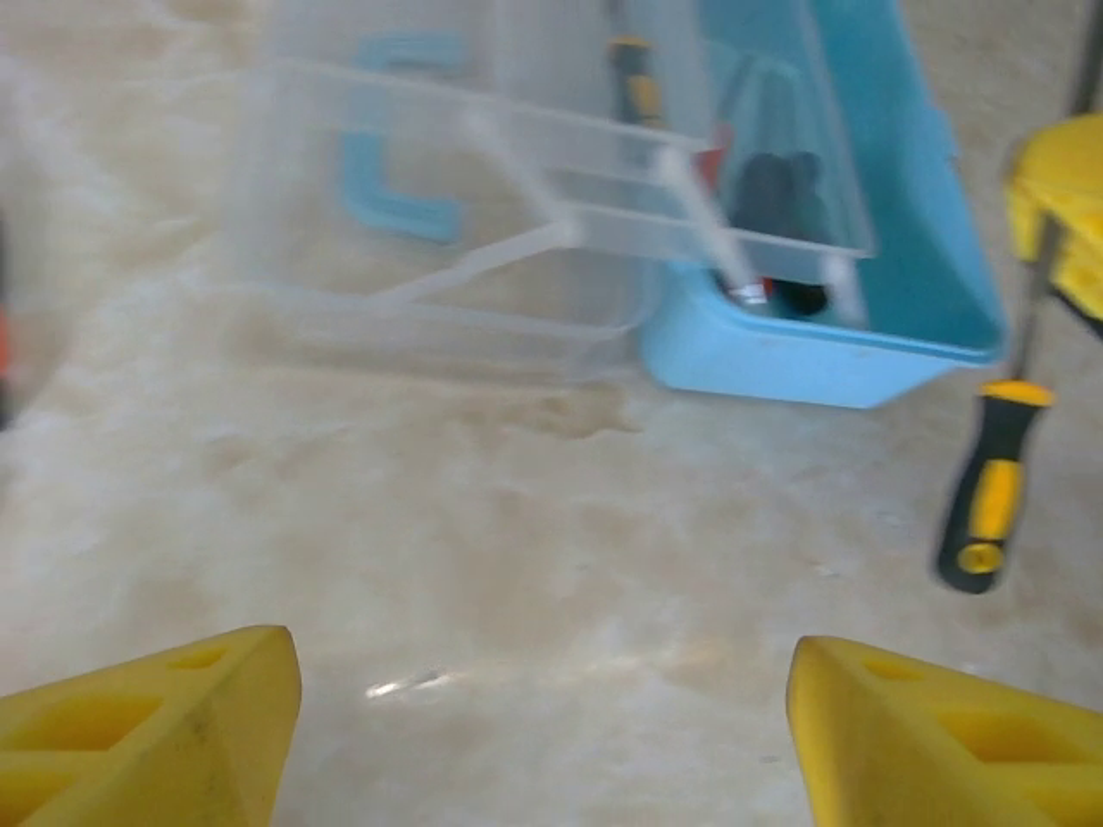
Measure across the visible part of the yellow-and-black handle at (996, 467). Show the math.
True span ≈ 6.1 cm
Opposite edges: (961, 590), (1021, 382)
Apparent span = √((1021 - 961)² + (590 - 382)²) = 216 px
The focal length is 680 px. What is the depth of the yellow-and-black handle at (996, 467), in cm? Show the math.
Distance = focal length · true span / apparent span = 680 · 6.1 / 216 = 19.2 cm
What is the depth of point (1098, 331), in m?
0.210
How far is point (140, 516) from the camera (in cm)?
23.4
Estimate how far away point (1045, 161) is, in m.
0.184
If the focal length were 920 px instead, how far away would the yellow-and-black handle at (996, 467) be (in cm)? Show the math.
Distance = focal length · true span / apparent span = 920 · 6.1 / 216 = 26.0 cm
